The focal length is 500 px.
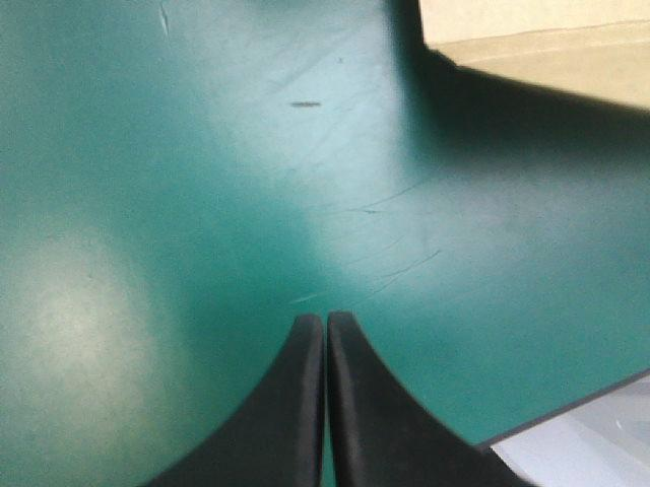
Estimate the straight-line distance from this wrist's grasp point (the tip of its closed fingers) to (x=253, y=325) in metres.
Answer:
0.050

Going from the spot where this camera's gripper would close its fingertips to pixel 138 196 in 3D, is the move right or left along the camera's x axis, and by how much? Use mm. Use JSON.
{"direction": "left", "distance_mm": 59}

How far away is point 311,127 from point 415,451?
0.382 ft

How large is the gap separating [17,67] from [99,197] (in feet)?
0.151

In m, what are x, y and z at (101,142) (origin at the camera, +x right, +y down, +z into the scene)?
(-0.069, -0.024, 0.158)

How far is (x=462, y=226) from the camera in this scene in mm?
169

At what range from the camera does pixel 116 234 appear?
6.27 inches

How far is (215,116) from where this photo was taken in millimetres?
161

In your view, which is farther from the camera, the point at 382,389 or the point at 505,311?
the point at 505,311

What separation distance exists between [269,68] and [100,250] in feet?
0.259

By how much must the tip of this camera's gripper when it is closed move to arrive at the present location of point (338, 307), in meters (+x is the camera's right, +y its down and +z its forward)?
(0.004, -0.002, 0.046)

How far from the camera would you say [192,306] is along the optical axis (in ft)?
0.532

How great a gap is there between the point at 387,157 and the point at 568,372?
96mm

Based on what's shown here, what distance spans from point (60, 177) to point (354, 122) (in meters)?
0.094

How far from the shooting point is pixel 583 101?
170 millimetres

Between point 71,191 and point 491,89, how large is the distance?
0.455 feet

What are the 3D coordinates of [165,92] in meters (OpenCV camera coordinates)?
(-0.049, -0.040, 0.159)

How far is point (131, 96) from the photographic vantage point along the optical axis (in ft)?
0.520

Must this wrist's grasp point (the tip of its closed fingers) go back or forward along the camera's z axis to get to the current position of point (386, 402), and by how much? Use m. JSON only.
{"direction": "back", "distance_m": 0.042}

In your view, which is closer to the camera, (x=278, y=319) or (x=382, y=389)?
(x=382, y=389)

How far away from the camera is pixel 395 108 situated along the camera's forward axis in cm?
16.6

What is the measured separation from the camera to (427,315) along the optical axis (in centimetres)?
16.9

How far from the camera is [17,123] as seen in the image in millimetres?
156

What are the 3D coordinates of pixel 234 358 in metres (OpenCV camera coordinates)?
(-0.028, 0.046, 0.164)

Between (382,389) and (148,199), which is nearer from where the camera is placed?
(382,389)
